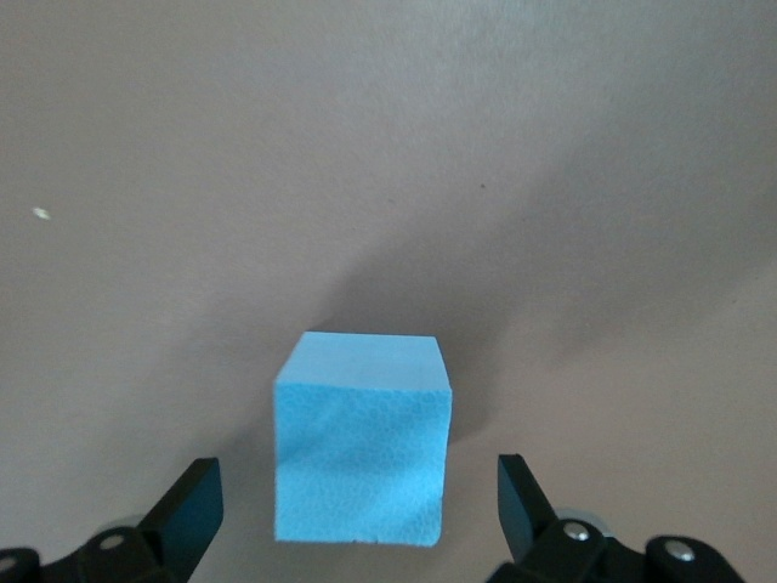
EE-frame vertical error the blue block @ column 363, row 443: Up 0.018 m
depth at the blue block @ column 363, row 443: 0.138 m
